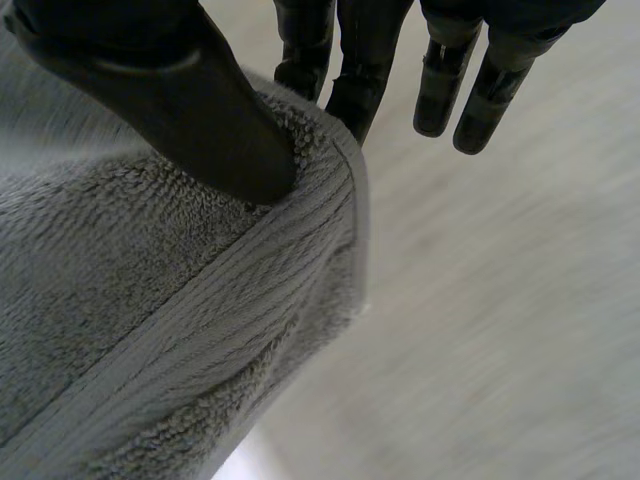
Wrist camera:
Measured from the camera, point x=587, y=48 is 20.4 in away.
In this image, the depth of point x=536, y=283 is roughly 19.8 in.
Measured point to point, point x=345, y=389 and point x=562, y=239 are 13.9 in apart.
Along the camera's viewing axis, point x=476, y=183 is 21.3 in out.
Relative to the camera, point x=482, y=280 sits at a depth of 20.6 in.
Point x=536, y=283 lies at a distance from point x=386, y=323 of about 7.9 in.
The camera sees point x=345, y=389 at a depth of 22.1 in.
